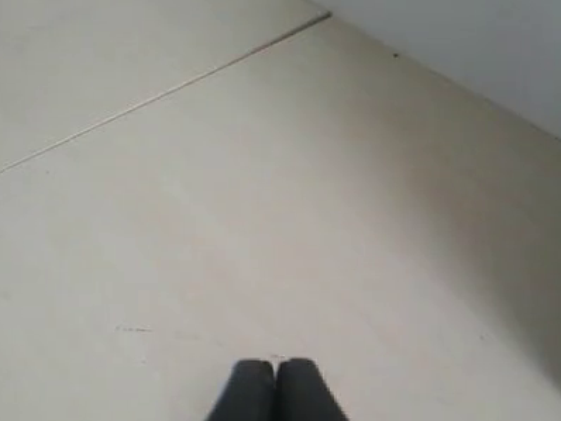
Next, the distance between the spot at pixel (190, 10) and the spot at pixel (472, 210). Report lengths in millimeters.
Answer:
469 mm
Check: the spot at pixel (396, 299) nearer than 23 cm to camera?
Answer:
no
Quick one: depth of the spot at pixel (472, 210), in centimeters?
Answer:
61.3 cm
